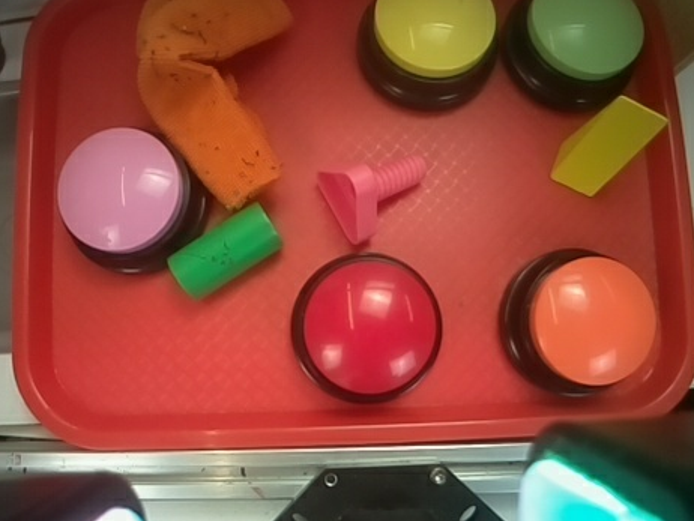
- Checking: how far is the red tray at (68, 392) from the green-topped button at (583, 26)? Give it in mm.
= 383
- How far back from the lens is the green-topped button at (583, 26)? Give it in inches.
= 11.1
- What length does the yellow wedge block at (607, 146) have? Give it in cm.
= 6.6
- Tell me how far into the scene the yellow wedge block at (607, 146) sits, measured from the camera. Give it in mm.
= 275
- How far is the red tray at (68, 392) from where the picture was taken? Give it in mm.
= 300
